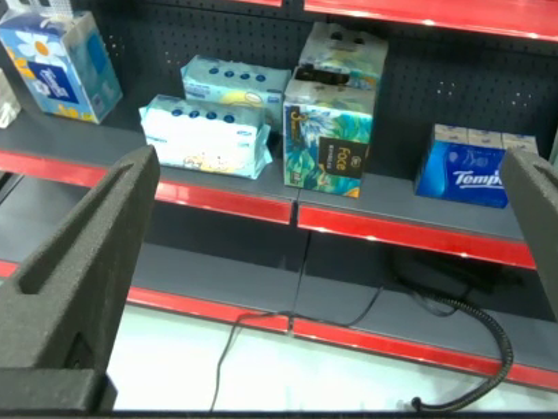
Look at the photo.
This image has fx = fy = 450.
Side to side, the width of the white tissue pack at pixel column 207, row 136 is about 4.4 inches.
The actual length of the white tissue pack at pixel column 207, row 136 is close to 7.8 inches.
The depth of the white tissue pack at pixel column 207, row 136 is 28.5 inches.
